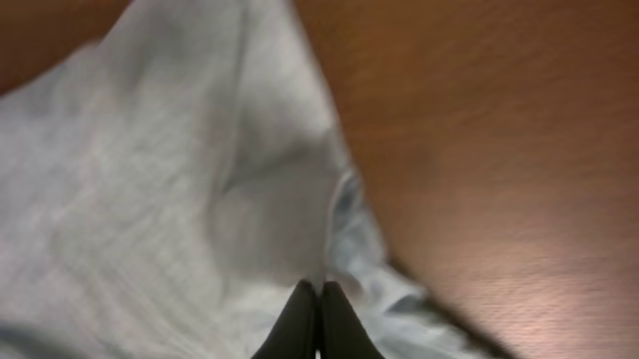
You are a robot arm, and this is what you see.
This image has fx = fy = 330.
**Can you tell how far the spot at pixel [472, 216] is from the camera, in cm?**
18.4

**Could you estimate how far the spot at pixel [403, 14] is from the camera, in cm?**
16.7

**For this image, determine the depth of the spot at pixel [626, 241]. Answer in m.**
0.177

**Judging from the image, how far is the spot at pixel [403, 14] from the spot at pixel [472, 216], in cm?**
11.7

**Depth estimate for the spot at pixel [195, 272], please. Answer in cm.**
21.1

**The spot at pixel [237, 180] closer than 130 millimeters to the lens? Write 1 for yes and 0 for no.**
0

